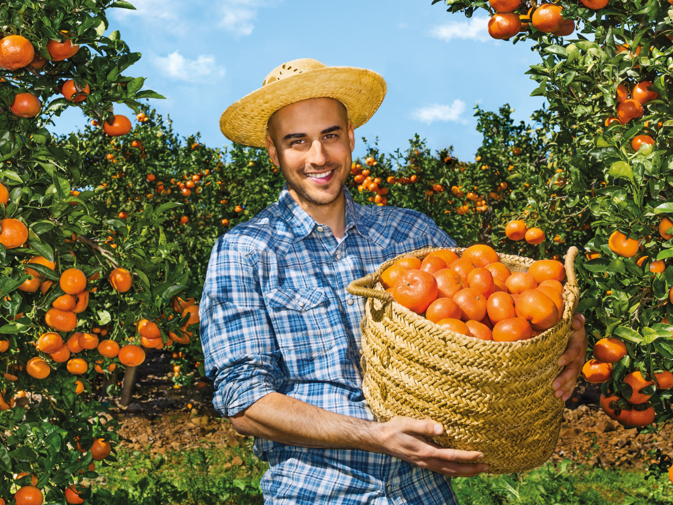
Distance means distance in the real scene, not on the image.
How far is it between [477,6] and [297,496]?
2.34 metres

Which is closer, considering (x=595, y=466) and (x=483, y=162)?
(x=595, y=466)

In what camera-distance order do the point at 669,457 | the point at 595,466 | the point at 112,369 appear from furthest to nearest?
1. the point at 595,466
2. the point at 112,369
3. the point at 669,457

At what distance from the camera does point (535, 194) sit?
13.9 ft

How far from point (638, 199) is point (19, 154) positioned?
8.08 feet

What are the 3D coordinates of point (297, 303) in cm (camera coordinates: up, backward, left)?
(-22, -230, 16)

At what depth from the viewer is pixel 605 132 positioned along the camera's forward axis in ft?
7.81

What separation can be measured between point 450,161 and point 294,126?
202 inches

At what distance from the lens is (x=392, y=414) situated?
6.30ft

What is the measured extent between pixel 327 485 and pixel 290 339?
59 cm

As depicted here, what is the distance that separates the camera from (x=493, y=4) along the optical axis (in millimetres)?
2534

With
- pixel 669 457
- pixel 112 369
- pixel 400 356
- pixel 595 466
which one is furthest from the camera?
pixel 595 466

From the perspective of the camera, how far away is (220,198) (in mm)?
8980

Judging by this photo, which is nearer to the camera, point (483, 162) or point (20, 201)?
point (20, 201)

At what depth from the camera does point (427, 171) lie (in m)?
7.09

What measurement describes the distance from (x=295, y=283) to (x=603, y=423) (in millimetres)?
6166

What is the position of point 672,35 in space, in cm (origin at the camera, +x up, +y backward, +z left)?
(91, -230, -142)

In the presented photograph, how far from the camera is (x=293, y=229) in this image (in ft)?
8.34

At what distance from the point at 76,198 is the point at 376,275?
1.22 m

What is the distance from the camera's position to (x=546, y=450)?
205 cm

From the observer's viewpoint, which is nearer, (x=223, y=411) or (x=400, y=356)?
(x=400, y=356)

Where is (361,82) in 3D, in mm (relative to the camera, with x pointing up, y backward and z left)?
(866, -2790, -129)

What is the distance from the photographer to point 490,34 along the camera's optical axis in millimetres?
2632
